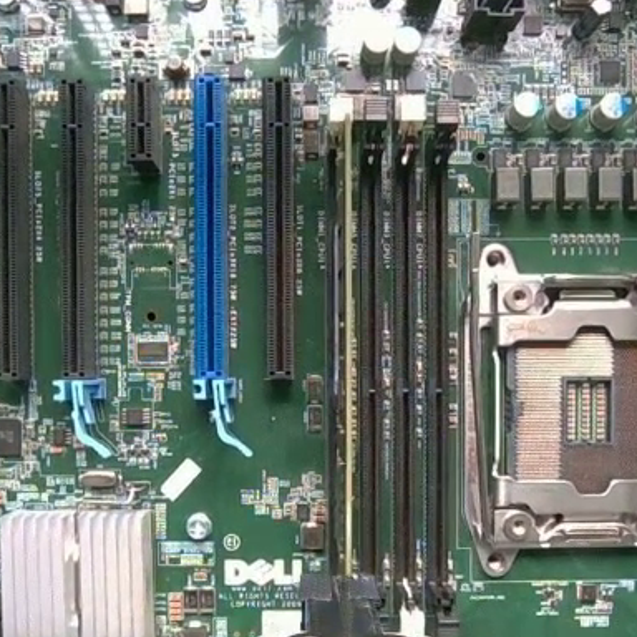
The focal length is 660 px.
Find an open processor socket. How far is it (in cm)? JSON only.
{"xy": [591, 415], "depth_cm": 20.3}
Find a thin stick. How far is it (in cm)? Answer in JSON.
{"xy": [349, 357], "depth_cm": 19.8}
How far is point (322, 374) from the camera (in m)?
0.204
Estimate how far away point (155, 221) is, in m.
0.203
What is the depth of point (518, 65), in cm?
20.2
